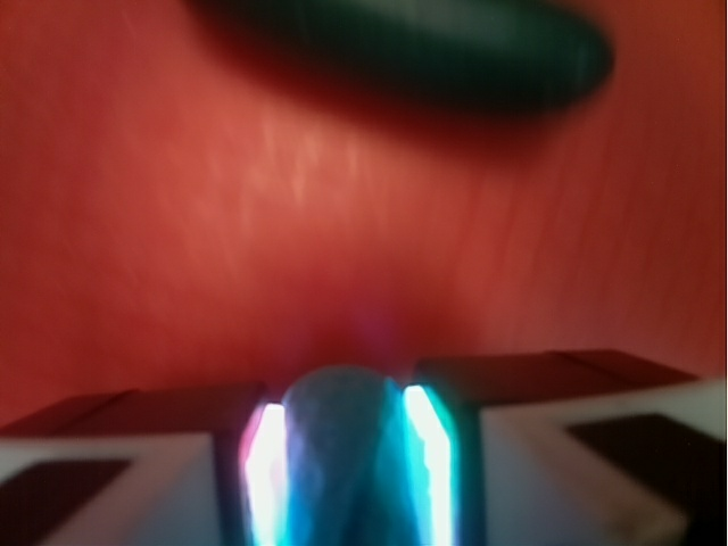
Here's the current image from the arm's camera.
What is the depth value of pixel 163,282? 73 millimeters.
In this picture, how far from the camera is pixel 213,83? 70 millimeters.
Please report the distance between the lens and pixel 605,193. 74 millimeters.
